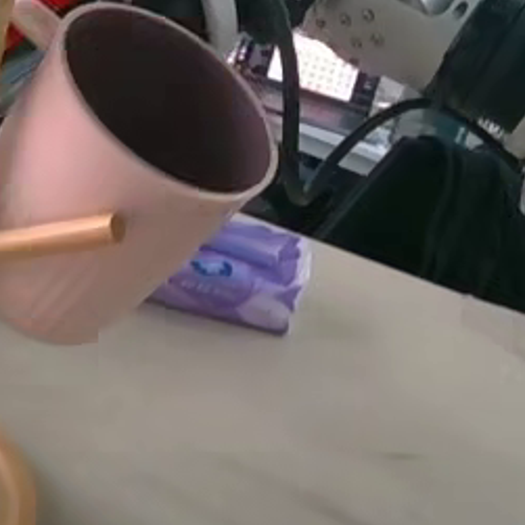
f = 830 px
The physical width of the mug comes out to 3 inches.
The longest visible dimension of the mug is 4 inches.
Looking through the camera, the mug is about 9 inches away.
